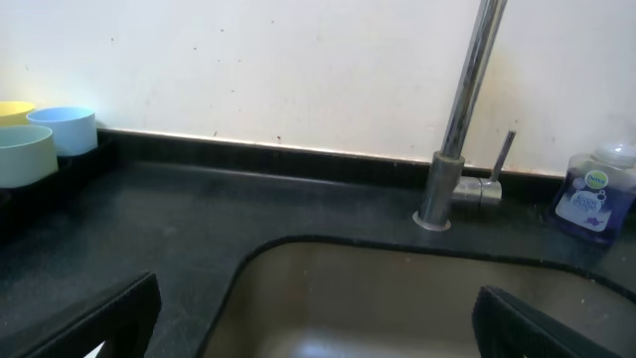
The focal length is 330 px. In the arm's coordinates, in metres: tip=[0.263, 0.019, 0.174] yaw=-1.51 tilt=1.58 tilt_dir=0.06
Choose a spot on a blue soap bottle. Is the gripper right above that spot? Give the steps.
Blue soap bottle: at (594, 194)
Spot straight below the gripper: below the picture
Error right in the picture ~ 0.327 m
Error up in the picture ~ 0.262 m
Picture right, in the arm's axes = (cos(yaw), sin(yaw)) = (cos(-1.51), sin(-1.51)) = (0.061, -0.998)
Picture up, in the arm's axes = (-sin(yaw), cos(yaw)) = (0.998, 0.061)
Move = error right * picture right + error up * picture up = 0.327 * (0.061, -0.998) + 0.262 * (0.998, 0.061) = (0.281, -0.310) m
Goal = tip + move = (0.263, 0.019) + (0.281, -0.310) = (0.544, -0.291) m
Distance to move = sqrt(0.281**2 + (-0.310)**2) = 0.418 m
Lined up (within 0.02 m)? 0.418 >= 0.02, so no
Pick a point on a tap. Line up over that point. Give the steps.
Tap: at (459, 118)
Spot straight below the gripper: below the picture
Error right in the picture ~ 0.151 m
Error up in the picture ~ 0.271 m
Picture right, in the arm's axes = (cos(yaw), sin(yaw)) = (cos(-1.51), sin(-1.51)) = (0.061, -0.998)
Picture up, in the arm's axes = (-sin(yaw), cos(yaw)) = (0.998, 0.061)
Move = error right * picture right + error up * picture up = 0.151 * (0.061, -0.998) + 0.271 * (0.998, 0.061) = (0.280, -0.134) m
Goal = tip + move = (0.263, 0.019) + (0.280, -0.134) = (0.543, -0.115) m
Distance to move = sqrt(0.280**2 + (-0.134)**2) = 0.310 m
Lined up already (within 0.02 m)? 0.310 >= 0.02, so no
